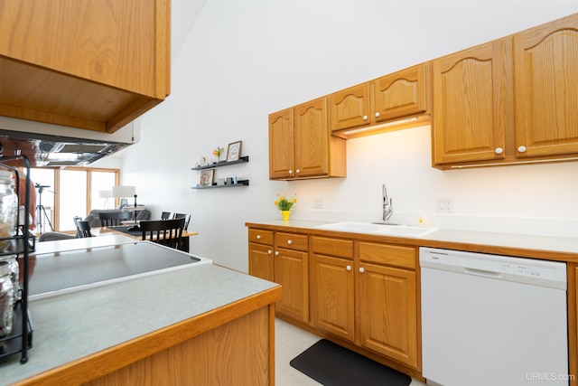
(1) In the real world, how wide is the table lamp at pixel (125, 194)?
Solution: 1.0 feet
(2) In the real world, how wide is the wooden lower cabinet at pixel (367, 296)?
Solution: 2.4 feet
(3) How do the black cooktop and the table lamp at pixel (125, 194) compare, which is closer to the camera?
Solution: the black cooktop
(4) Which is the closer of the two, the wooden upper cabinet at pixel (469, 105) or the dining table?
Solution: the wooden upper cabinet
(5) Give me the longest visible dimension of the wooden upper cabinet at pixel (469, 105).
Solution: 2.1 feet
